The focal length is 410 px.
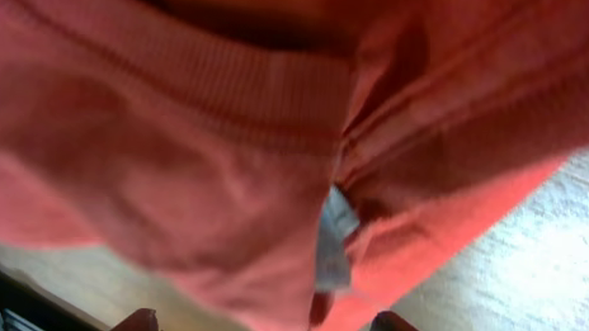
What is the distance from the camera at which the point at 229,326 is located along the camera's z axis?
24.6 cm

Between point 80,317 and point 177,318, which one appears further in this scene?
point 80,317

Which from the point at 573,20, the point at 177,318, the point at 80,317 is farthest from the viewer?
the point at 80,317

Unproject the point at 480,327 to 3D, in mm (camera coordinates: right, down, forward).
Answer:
(78, 68, 175)

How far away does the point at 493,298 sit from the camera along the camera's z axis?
0.165 m

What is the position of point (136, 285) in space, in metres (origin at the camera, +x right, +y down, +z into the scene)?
(-0.104, 0.079, 0.261)

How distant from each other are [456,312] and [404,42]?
12.9 centimetres

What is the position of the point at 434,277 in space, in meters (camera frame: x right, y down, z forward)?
(0.056, 0.045, 0.169)

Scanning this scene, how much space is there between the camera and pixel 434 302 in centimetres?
17.7

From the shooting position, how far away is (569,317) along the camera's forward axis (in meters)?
0.157

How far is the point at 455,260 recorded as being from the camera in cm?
16.2

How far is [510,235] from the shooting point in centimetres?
14.8

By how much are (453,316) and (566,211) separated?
0.067 m

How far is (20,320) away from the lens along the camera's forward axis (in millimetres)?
323

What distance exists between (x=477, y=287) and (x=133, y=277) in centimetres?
20.0

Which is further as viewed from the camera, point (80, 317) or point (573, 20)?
point (80, 317)

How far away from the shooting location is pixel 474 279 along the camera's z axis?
0.163 m

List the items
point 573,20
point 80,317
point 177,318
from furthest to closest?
point 80,317, point 177,318, point 573,20

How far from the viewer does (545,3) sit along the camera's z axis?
0.086 metres

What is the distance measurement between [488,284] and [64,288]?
29.5 cm

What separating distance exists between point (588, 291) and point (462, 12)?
0.118m

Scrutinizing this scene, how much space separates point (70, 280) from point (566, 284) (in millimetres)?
303
